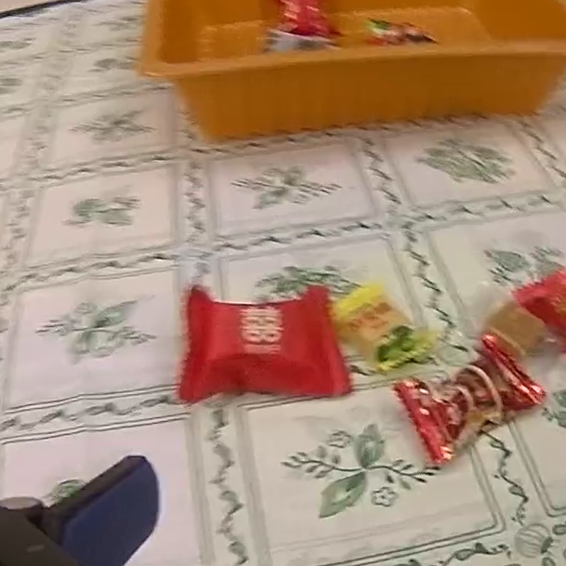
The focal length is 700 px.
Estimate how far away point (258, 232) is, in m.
0.34
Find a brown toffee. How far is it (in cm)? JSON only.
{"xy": [516, 326], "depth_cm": 27.9}
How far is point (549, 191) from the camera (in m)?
0.36
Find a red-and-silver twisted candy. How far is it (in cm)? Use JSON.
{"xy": [466, 404], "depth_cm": 25.0}
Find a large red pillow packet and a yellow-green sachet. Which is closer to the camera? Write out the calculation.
Large red pillow packet: pixel (259, 344), depth ≈ 25.3 cm
Yellow-green sachet: pixel (380, 326), depth ≈ 28.0 cm
Depths: 25.3 < 28.0
Answer: large red pillow packet
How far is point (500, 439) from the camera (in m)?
0.26
